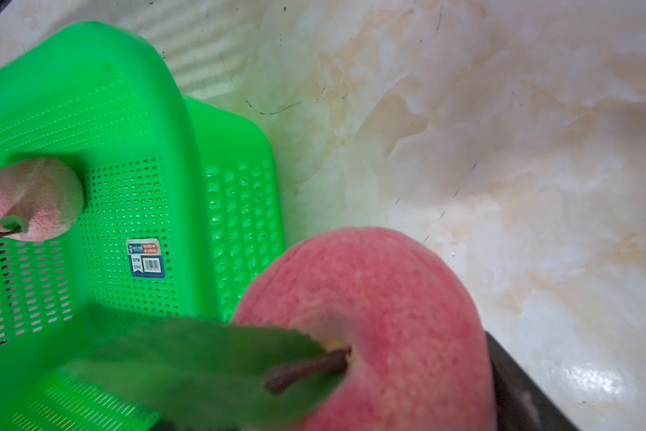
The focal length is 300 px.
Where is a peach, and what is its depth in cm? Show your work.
Location: (28, 201)
Edge pixels: (24, 160), (31, 241)
Size in the image = sqrt((31 - 24)^2 + (241 - 160)^2) = 81 px
Real size ≈ 7.2 cm
Distance = focal length * real size / size in the image = 300 * 7.2 / 81 = 26.7 cm
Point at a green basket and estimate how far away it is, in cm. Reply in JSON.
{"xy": [172, 163], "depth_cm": 11.6}
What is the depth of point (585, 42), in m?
0.13
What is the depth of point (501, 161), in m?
0.15
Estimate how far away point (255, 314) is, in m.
0.07
